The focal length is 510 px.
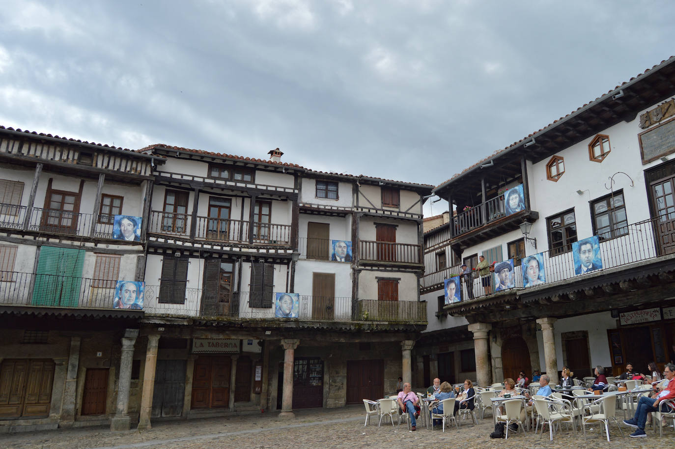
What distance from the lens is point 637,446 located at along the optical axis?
9.55 meters

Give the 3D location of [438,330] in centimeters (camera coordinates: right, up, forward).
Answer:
(549, -576, 2769)

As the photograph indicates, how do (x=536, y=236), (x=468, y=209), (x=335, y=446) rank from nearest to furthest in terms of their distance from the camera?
1. (x=335, y=446)
2. (x=536, y=236)
3. (x=468, y=209)

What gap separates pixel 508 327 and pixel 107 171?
18.3m

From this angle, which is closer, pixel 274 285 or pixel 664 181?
pixel 664 181

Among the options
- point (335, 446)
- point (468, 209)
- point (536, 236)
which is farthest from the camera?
point (468, 209)

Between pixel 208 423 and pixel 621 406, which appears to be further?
pixel 208 423

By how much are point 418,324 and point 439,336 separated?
3.19 m

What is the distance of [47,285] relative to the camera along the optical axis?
19703 millimetres

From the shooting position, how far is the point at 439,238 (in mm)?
30500

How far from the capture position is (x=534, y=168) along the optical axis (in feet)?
64.7

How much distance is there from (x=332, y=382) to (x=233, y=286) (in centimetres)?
788

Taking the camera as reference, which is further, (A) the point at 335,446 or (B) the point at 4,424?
(B) the point at 4,424

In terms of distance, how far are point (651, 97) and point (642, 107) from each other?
1.37 feet

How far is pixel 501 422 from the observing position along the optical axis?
11805 mm

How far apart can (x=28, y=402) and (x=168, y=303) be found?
6.59 metres

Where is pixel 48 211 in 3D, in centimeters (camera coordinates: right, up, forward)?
(-1202, 52, 2116)

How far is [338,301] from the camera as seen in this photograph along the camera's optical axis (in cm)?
2534

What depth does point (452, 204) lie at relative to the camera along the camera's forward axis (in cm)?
2414

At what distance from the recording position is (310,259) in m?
25.6

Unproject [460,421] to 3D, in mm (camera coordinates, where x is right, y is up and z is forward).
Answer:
(3555, -5697, 14703)

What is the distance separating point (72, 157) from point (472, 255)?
17.7 m

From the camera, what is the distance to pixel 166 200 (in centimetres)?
2359
